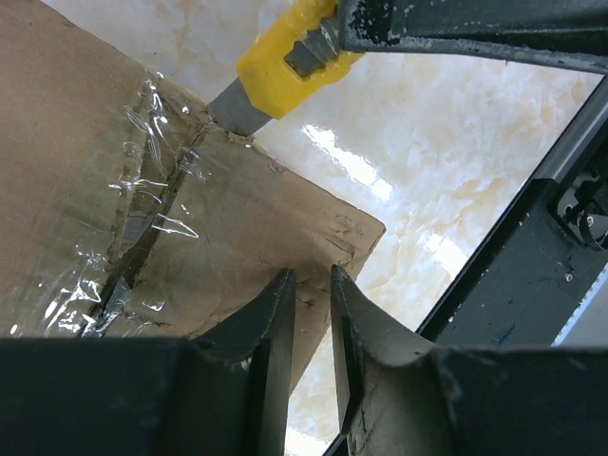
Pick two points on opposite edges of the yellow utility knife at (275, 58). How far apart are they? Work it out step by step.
True size ~ 2.1 cm
Edge pixels: (256, 39), (310, 94)
Size in the image = sqrt((310 - 256)**2 + (94 - 39)**2) = 77 px
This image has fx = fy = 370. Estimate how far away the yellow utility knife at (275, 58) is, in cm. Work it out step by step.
Distance = focal length * true size / size in the image = 370 * 2.1 / 77 = 10.1 cm
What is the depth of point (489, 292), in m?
0.32
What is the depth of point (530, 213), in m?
0.32
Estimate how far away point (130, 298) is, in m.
0.13
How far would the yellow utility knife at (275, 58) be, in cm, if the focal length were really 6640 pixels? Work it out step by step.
Distance = focal length * true size / size in the image = 6640 * 2.1 / 77 = 181.1 cm
